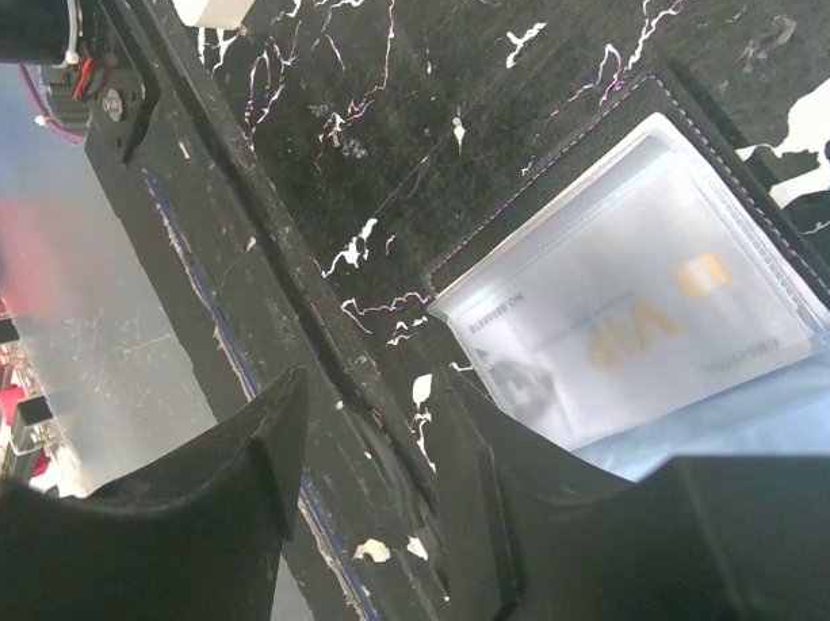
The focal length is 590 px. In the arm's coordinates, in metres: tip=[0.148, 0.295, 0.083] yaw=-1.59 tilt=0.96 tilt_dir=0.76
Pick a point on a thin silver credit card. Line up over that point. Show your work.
Thin silver credit card: at (624, 313)
Spot straight below the gripper: (494, 329)
Offset right in the image ≈ 0.040 m
Offset up in the image ≈ 0.013 m
Image right, in the arm's axes = (cos(yaw), sin(yaw)) = (cos(-1.59), sin(-1.59)) = (-0.019, -1.000)
Image up, in the arm's axes = (-sin(yaw), cos(yaw)) = (1.000, -0.019)
Move = offset right × image right + offset up × image up = 0.040 × (-0.019, -1.000) + 0.013 × (1.000, -0.019) = (0.012, -0.040) m
New position = tip + move = (0.148, 0.295) + (0.012, -0.040) = (0.160, 0.255) m
Length of the move = √(0.012² + (-0.040)²) = 0.042 m
Lined up before the move (within 0.02 m)? 0.042 ≥ 0.02, so no
